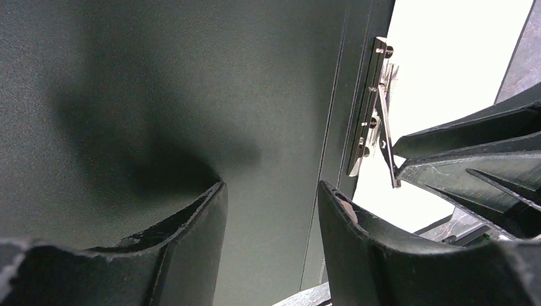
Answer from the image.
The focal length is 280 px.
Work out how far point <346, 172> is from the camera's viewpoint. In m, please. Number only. 0.21
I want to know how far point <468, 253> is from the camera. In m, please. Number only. 0.04
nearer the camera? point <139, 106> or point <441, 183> point <139, 106>
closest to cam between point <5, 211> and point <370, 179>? point <5, 211>
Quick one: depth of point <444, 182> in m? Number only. 0.16
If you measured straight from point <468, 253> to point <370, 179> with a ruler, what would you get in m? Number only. 0.20
